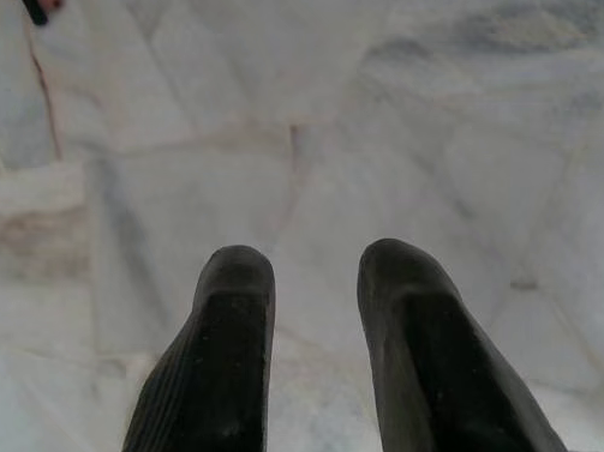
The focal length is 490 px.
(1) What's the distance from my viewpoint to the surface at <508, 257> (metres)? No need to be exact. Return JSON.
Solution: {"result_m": 0.64}
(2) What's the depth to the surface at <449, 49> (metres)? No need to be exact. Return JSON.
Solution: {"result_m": 0.69}
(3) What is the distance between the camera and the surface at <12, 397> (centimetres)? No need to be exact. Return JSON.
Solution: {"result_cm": 71}
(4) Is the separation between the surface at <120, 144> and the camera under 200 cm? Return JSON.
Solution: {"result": true}
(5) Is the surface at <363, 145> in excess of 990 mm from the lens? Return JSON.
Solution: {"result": false}
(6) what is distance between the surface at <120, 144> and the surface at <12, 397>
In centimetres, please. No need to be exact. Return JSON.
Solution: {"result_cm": 42}
